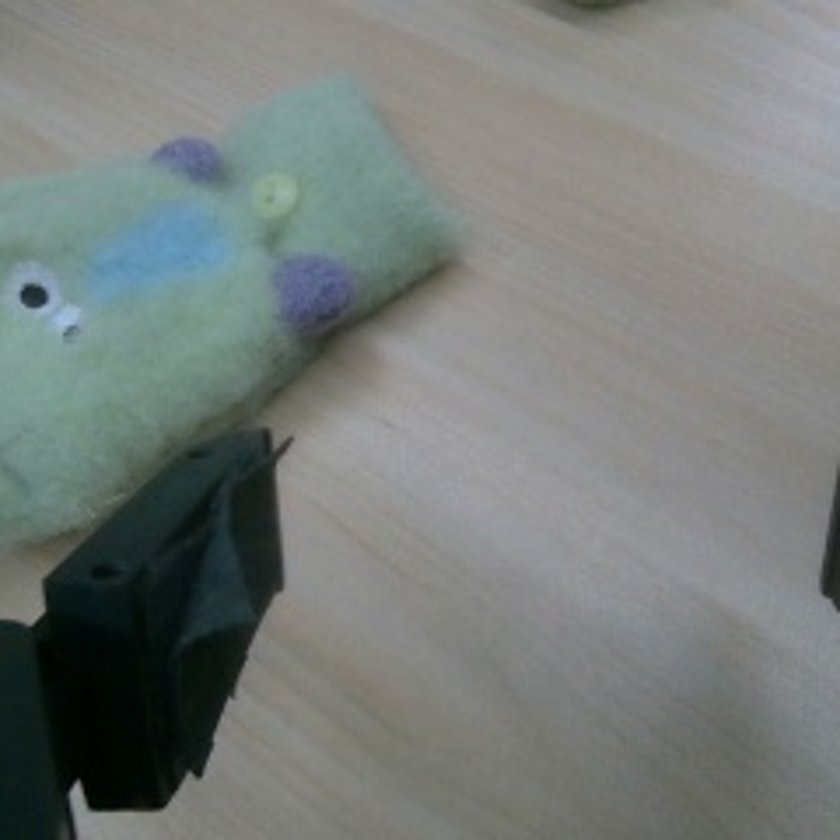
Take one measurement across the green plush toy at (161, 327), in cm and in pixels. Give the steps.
True size ≈ 5.7 cm
Edge pixels: (61, 176), (224, 421)
Apparent size = √((224 - 61)² + (421 - 176)²) = 294 px
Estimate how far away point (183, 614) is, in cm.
7.1
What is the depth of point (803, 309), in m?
0.154
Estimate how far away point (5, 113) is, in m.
0.197
